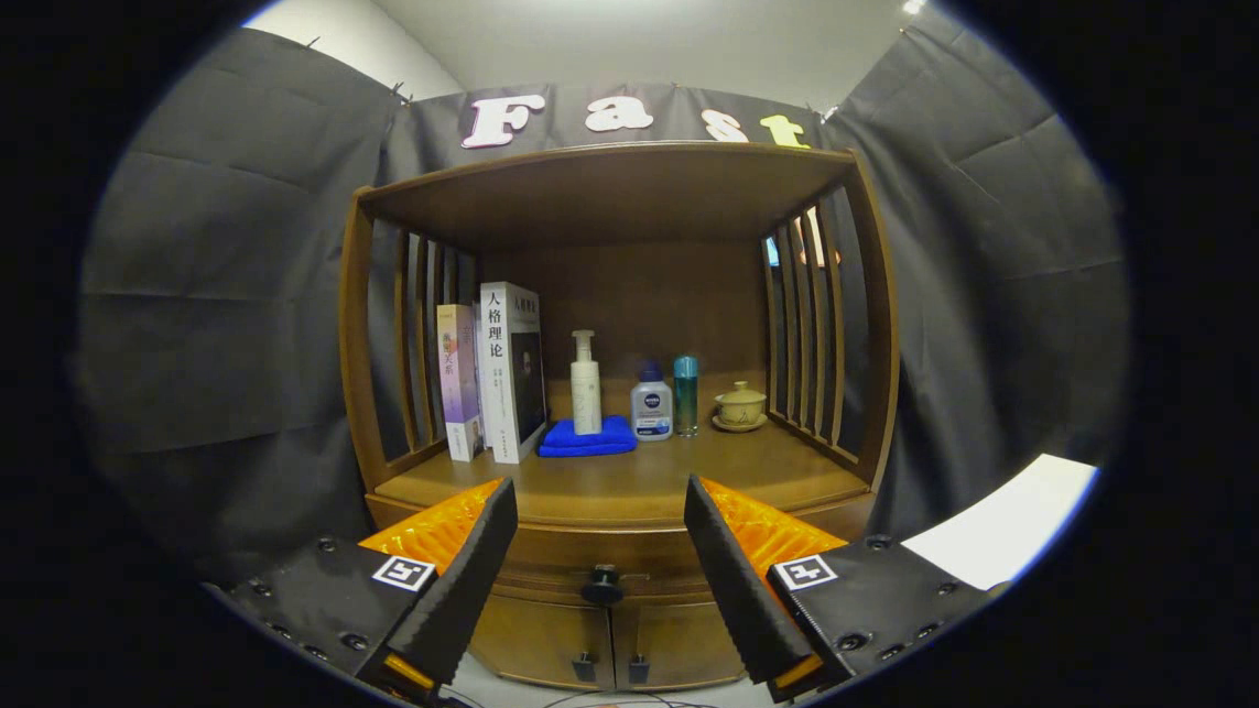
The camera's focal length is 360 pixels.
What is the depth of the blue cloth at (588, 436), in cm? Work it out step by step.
Real size: about 12.2 cm
Opposite edges: (543, 440), (631, 433)
Size in the image = sqrt((631 - 543)^2 + (440 - 433)^2) = 88 px
Distance from the camera = focal length * real size / size in the image = 360 * 12.2 / 88 = 49.9 cm
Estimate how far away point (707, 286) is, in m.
0.623
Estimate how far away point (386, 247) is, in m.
0.873
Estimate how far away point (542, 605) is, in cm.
26.4
